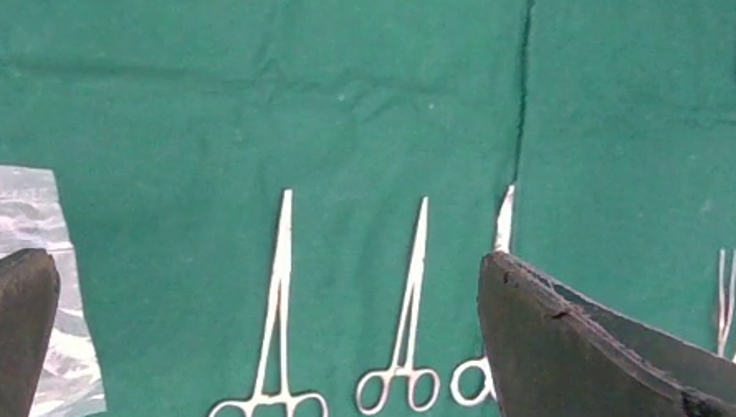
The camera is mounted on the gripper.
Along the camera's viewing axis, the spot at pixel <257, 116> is 35.3 centimeters out.
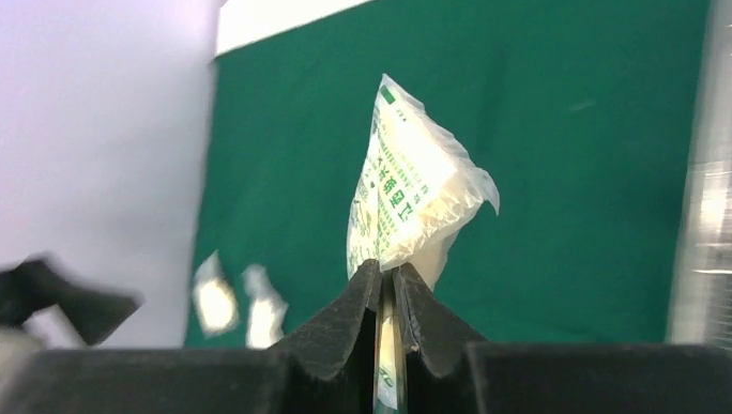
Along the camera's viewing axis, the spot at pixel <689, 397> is 3.0 centimeters out.
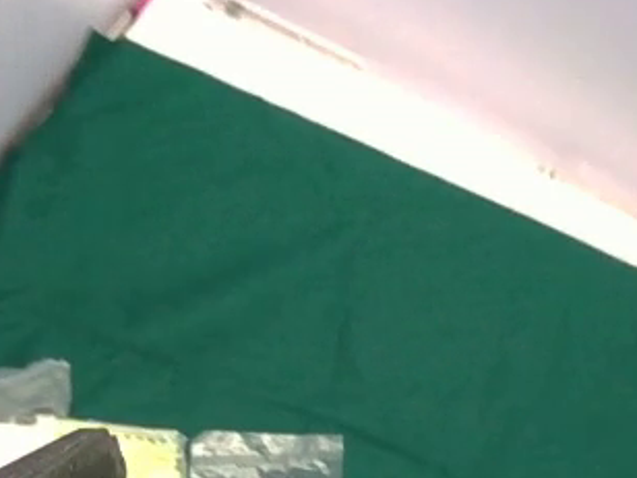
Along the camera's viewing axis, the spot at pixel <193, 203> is 73.7 centimeters out.
